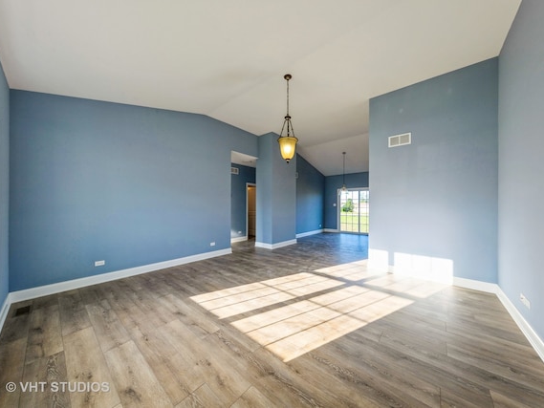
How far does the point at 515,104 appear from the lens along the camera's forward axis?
2548 mm

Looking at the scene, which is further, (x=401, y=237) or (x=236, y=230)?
(x=236, y=230)

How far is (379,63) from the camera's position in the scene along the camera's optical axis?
3.40m

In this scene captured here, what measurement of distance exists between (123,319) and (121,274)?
1773 mm

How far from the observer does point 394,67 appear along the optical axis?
137 inches

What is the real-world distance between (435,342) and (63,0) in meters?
4.75

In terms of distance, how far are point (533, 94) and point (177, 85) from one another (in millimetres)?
4599

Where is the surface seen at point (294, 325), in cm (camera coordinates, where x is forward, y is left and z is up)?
(245, -26, -134)

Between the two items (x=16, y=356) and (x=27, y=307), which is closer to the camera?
(x=16, y=356)

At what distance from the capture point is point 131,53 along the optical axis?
2.89 m

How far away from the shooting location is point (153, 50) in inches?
113

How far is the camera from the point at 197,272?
4387 mm

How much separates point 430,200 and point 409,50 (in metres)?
2.35

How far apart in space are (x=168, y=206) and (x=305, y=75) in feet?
12.1

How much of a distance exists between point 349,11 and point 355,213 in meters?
8.83

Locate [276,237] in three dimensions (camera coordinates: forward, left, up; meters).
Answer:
(6.90, -0.16, -1.04)

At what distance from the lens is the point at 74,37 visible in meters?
2.56

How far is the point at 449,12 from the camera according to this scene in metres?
2.48

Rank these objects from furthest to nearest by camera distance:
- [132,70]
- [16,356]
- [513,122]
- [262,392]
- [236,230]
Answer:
[236,230] → [132,70] → [513,122] → [16,356] → [262,392]

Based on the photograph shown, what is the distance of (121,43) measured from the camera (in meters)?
2.71

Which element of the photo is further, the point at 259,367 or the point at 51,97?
the point at 51,97

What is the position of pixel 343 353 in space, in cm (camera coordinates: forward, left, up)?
(198, -65, -134)

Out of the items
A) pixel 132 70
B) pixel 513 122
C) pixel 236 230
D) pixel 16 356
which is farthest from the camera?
pixel 236 230
